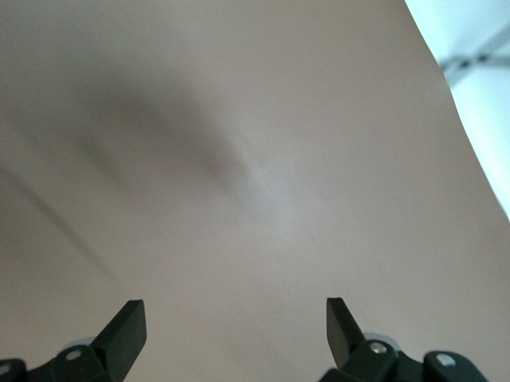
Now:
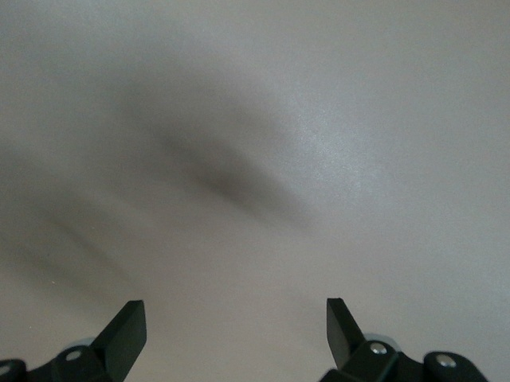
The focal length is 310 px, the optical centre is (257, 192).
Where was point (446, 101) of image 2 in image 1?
[411, 278]
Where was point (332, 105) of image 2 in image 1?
[340, 263]
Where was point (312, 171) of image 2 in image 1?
[312, 305]
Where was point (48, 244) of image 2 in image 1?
[72, 317]
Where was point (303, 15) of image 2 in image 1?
[341, 199]
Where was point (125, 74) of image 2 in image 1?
[197, 201]
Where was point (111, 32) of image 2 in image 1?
[198, 168]
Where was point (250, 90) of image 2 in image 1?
[288, 239]
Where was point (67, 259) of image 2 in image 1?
[86, 332]
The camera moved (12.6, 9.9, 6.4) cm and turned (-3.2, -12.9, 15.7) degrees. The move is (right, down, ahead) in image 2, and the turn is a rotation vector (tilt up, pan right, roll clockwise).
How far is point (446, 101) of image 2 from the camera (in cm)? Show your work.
Match in image 1: (411, 278)
Lens distortion: small
Corrected for the turn = (411, 278) rotated by (3.2, 12.9, -15.7) degrees = (527, 210)
Disparity in y = 210 − 101 = 109 px
Pixels from centre = 210 − 192 = 18 px
Depth = (focal length × move down − pixels from centre × move ahead) ÷ disparity = (310 × 9.9 − 18 × 6.4) ÷ 109 = (3069 − 115.2) ÷ 109 = 2953.8 ÷ 109 = 27.1 cm
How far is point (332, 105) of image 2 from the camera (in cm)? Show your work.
Match in image 1: (340, 263)
Lens distortion: small
Corrected for the turn = (340, 263) rotated by (3.2, 12.9, -15.7) degrees = (435, 214)
Disparity in y = 214 − 105 = 109 px
Pixels from centre = 214 − 192 = 22 px
Depth = (focal length × move down − pixels from centre × move ahead) ÷ disparity = (310 × 9.9 − 22 × 6.4) ÷ 109 = (3069 − 140.8) ÷ 109 = 2928.2 ÷ 109 = 26.9 cm
